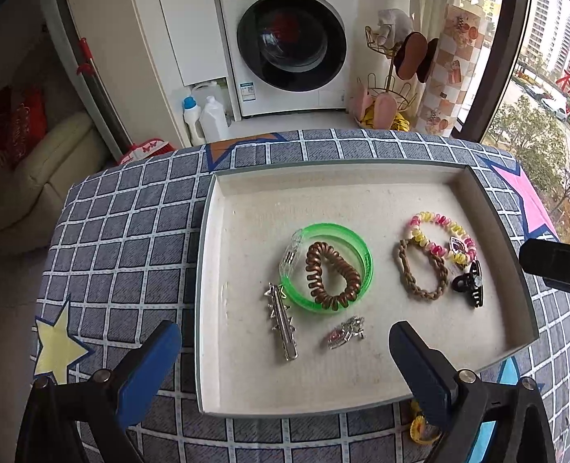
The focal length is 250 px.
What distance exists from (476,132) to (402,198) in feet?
3.455

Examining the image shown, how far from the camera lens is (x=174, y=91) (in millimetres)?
944

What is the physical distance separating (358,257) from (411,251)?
5.4cm

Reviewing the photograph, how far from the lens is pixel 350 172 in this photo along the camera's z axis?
0.810ft

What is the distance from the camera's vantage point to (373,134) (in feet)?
1.005

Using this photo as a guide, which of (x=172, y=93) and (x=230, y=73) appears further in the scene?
(x=230, y=73)

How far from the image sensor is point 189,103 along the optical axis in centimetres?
103.9

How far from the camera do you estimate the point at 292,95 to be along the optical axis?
3.891 feet

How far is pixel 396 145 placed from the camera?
29.4cm

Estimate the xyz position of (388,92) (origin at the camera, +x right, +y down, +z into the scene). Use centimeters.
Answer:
(52.8, -73.0, 107.9)

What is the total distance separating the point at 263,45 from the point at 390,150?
0.976 meters

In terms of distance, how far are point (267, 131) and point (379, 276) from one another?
118.9 cm

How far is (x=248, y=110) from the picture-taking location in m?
1.245

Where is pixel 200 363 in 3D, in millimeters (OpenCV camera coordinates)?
(-57, 87, 144)

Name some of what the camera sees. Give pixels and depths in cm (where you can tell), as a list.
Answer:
- cream-lined tray (204, 257): 19.5 cm
- washing machine (290, 44): 86.4 cm
- silver hair clip (280, 323): 17.9 cm
- green bangle (365, 257)
- brown coil hair tie (331, 275)
- small jewelled brooch (345, 333): 16.9 cm

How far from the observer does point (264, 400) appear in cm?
15.4

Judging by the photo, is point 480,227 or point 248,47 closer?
point 480,227
